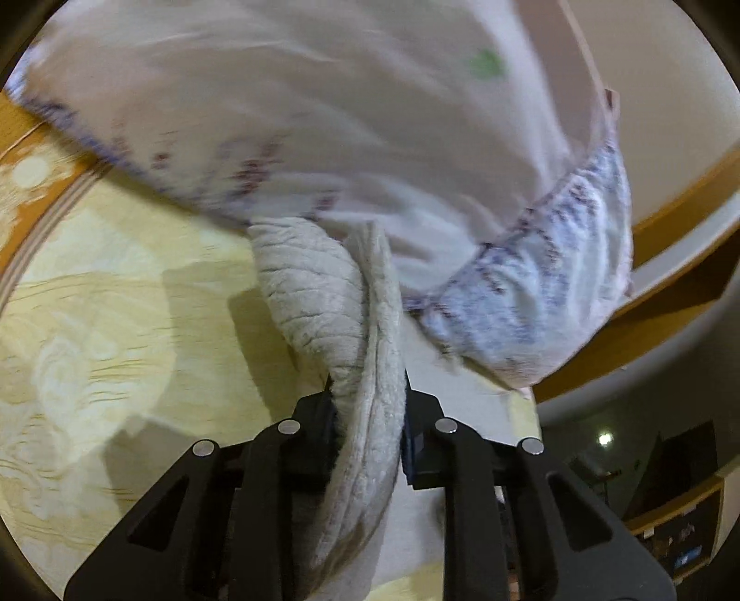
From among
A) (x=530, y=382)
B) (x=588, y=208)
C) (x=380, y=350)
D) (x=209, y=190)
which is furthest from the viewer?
(x=530, y=382)

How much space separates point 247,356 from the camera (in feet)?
0.522

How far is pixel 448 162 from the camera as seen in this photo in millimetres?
177

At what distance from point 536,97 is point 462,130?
0.066 meters

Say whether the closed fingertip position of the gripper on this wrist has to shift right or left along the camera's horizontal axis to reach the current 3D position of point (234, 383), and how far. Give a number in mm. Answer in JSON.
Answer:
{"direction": "left", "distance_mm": 75}

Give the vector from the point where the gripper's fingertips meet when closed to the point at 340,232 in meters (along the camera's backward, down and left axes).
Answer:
(-0.076, -0.086, 0.020)

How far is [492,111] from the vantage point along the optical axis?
14.4 centimetres

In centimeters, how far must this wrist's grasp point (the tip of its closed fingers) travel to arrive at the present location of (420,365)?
17.2

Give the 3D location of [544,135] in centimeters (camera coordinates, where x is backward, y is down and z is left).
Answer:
(-16.0, -12.7, -13.4)

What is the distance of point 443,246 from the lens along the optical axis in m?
0.238

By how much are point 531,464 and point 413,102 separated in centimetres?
17.1

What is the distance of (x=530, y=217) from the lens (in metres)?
0.263

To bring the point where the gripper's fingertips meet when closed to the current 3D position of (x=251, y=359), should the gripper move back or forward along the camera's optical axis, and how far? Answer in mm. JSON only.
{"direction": "forward", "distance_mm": 29}

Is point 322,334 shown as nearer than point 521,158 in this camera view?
Yes

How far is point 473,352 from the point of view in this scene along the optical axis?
0.343m

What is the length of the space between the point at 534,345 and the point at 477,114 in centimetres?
31.9

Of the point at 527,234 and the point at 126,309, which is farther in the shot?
the point at 527,234

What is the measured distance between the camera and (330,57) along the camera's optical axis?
9.8 cm

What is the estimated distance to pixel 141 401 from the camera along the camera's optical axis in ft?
0.331

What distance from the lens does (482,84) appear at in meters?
0.126

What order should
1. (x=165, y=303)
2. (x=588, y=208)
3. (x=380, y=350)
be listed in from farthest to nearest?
(x=588, y=208) > (x=165, y=303) > (x=380, y=350)

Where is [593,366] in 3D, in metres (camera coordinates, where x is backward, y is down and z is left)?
(-1.247, 0.375, -1.309)

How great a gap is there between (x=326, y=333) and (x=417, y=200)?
0.450 ft

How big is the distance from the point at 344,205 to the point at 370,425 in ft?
0.505

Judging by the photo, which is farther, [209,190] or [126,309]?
[209,190]

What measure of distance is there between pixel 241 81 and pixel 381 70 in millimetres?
70

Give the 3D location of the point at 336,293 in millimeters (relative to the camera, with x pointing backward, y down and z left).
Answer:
(-118, -4, 13)
